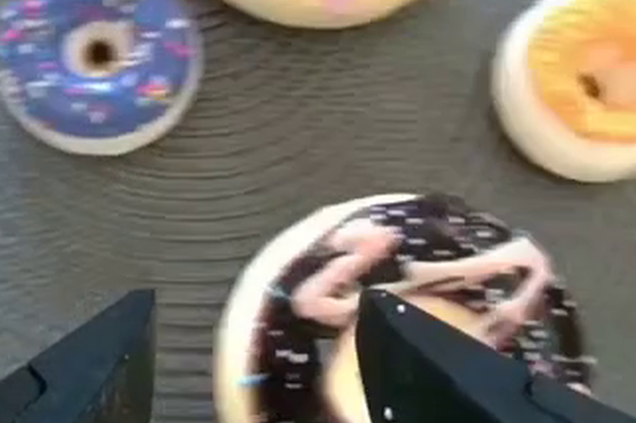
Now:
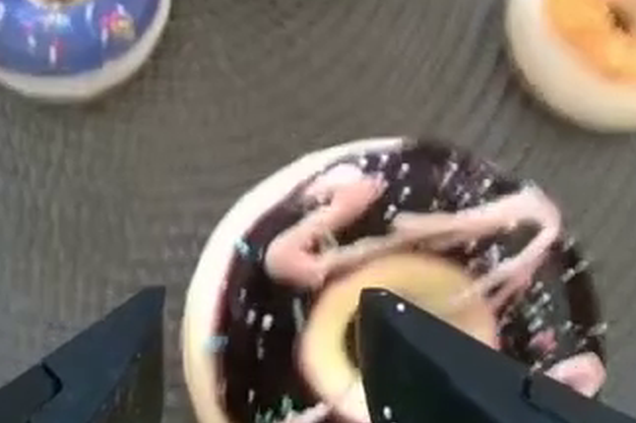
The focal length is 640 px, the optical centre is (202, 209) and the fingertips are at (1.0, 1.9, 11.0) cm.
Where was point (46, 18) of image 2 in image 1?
[88, 86]
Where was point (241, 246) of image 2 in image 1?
[271, 291]
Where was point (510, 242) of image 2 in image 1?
[508, 286]
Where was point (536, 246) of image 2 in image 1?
[529, 289]
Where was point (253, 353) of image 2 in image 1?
[282, 386]
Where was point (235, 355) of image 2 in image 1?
[274, 388]
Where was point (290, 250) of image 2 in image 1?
[316, 294]
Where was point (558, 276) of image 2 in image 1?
[549, 315]
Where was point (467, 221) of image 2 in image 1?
[469, 267]
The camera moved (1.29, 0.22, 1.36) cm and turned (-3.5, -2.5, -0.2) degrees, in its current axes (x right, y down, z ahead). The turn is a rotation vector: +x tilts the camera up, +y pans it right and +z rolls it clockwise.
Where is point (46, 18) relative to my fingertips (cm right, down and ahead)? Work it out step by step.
In image 1: (88, 86)
Lens distortion: small
With the camera's turn undone = (88, 86) rotated by (3.5, 2.5, 0.2) degrees = (116, 46)
Shift in x = 116 - 46 = 70 px
Pixels from centre = 116 - 202 = -86 px
Depth = (focal length * move right - pixels from centre * move ahead) / shift = (640 * 1.29 - (-86) * 1.36) / 70 = (825.6 - (-116.96)) / 70 = 942.56 / 70 = 13.5 cm
Right of the camera = (x - centre x) * depth / focal length = (46 - 202) * 13.5 / 640 = -3.3 cm
Down from the camera = (y - centre y) * depth / focal length = (18 - 209) * 13.5 / 640 = -4.0 cm
Offset = (right, down, depth) - fingertips = (-3.3, -4.0, 13.5) - (1.0, 1.9, 11.0) = (-4.3, -5.9, 2.5) cm
Would closing now pinch that exact spot? no
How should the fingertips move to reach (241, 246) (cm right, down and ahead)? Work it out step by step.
In image 1: (271, 291)
Lens distortion: small
With the camera's turn undone = (271, 291) rotated by (3.5, 2.5, 0.2) degrees = (299, 252)
Shift in x = 299 - 241 = 58 px
Pixels from centre = 299 - 202 = 97 px
Depth = (focal length * move right - pixels from centre * move ahead) / shift = (640 * 1.29 - 97 * 1.36) / 58 = (825.6 - 131.92) / 58 = 693.68 / 58 = 12.0 cm
Right of the camera = (x - centre x) * depth / focal length = (241 - 202) * 12.0 / 640 = 0.7 cm
Down from the camera = (y - centre y) * depth / focal length = (246 - 209) * 12.0 / 640 = 0.7 cm
Offset = (right, down, depth) - fingertips = (0.7, 0.7, 12.0) - (1.0, 1.9, 11.0) = (-0.3, -1.2, 1.0) cm
Would closing now pinch that exact spot? maybe
